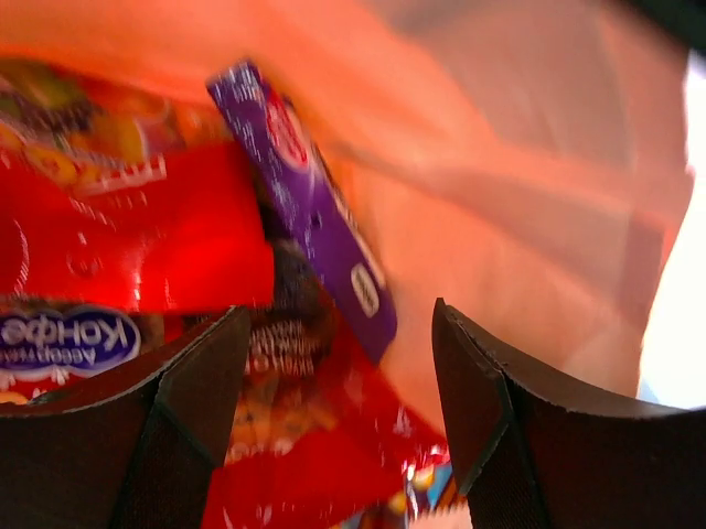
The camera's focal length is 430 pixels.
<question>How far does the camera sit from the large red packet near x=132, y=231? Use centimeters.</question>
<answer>21.3 cm</answer>
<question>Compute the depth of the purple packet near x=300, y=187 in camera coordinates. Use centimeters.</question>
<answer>17.4 cm</answer>
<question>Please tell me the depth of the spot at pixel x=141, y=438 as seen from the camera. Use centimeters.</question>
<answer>8.2 cm</answer>
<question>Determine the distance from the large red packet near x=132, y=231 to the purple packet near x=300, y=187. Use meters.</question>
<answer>0.099 m</answer>
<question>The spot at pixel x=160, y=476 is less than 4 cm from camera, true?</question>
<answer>no</answer>
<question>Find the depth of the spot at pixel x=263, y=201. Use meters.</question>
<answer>0.206 m</answer>
